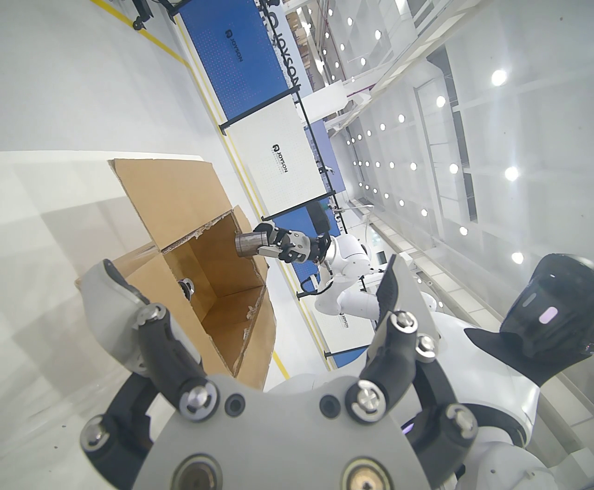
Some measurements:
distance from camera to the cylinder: 49 centimeters
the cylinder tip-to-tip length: 7 centimeters
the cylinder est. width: 5 centimeters
